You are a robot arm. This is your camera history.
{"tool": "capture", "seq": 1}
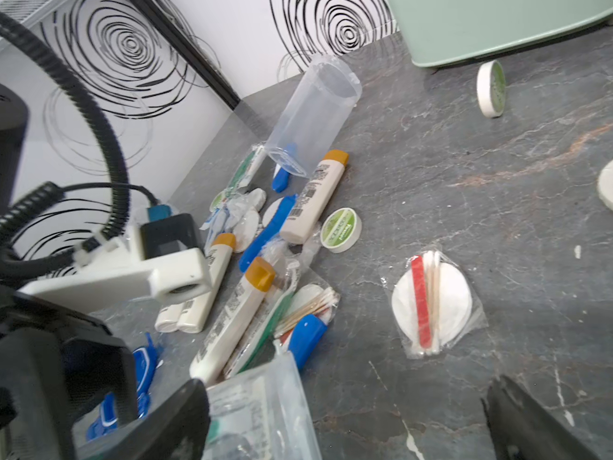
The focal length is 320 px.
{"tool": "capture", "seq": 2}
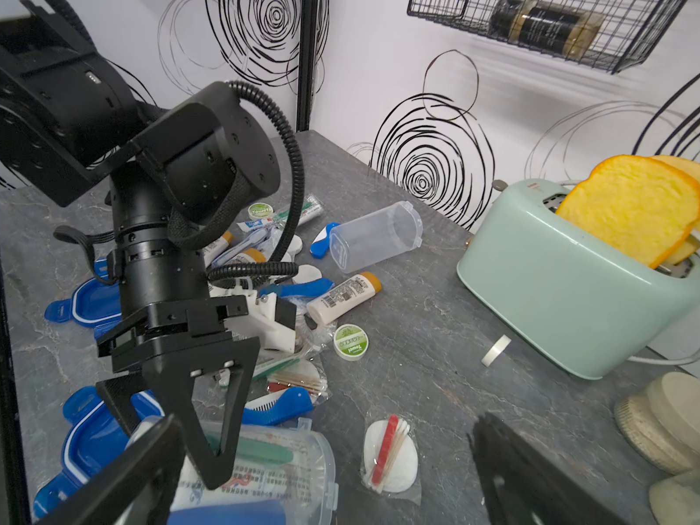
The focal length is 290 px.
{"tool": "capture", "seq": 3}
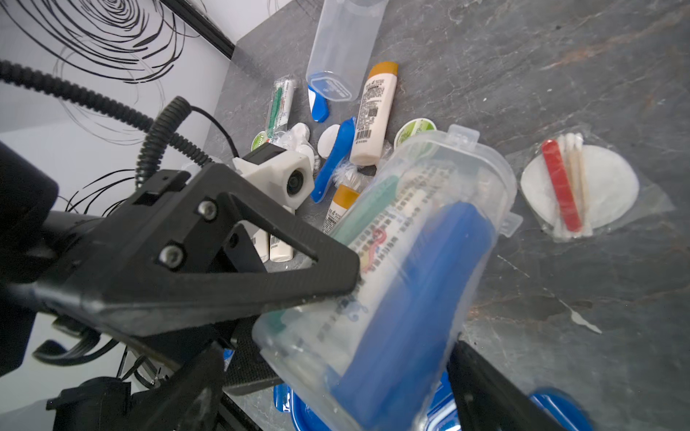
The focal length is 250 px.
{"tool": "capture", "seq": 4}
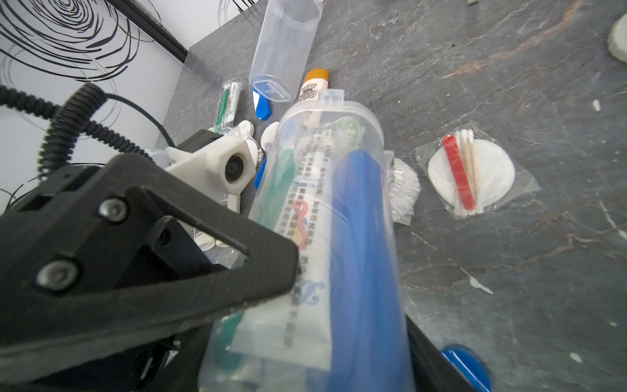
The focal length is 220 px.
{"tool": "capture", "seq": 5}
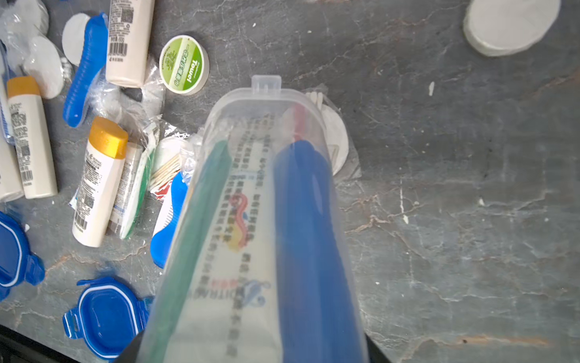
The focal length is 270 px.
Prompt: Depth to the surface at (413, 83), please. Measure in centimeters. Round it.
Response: 21 centimeters

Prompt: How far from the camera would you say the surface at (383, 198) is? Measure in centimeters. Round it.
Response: 22 centimeters

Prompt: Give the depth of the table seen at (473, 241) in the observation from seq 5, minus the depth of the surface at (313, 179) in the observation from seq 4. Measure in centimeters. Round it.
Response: 12 centimeters

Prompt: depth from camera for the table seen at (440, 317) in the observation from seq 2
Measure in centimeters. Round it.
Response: 45 centimeters

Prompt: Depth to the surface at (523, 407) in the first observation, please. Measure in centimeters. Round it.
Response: 7 centimeters

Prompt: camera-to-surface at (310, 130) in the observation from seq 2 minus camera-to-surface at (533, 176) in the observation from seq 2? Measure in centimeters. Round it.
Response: 30 centimeters

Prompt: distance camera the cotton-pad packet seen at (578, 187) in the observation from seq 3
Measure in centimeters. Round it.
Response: 18 centimeters

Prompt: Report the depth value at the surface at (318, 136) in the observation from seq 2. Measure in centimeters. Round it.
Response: 84 centimeters

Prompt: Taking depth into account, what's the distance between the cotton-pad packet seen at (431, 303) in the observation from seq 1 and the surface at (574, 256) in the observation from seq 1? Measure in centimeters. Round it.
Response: 9 centimeters

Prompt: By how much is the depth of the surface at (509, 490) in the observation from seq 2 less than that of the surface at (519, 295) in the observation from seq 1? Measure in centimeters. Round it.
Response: 10 centimeters

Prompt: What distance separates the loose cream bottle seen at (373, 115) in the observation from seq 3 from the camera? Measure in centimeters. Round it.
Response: 28 centimeters

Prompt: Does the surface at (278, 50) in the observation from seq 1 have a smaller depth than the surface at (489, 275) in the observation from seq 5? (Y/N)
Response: N

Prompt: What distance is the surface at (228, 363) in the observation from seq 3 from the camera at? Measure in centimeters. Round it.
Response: 14 centimeters

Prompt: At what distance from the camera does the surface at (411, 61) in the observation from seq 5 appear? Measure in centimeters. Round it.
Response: 21 centimeters

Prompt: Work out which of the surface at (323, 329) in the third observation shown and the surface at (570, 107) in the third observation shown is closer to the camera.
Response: The surface at (323, 329) in the third observation shown

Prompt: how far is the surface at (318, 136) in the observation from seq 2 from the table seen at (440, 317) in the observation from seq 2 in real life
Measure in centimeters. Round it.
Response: 62 centimeters

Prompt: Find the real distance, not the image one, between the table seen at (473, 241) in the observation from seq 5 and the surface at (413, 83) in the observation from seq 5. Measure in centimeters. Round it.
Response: 11 centimeters

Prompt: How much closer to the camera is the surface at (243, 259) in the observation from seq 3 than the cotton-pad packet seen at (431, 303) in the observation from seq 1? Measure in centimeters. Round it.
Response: 7 centimeters

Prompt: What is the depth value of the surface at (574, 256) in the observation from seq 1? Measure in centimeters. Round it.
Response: 18 centimeters

